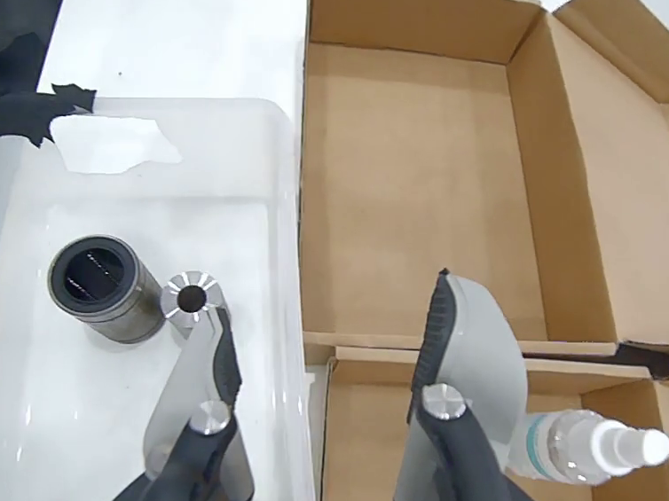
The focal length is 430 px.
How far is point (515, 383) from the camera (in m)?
0.098
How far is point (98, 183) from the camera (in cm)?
31.2
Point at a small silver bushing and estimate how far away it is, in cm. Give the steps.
Pixel: (189, 295)
Endpoints: (166, 317), (214, 279)
Apparent size = √((214 - 166)² + (317 - 279)²) = 61 px
Real size ≈ 3.7 cm
Distance = focal length × real size / apparent size = 430 × 3.7 / 61 = 26.1 cm
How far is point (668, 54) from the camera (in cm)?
41.0
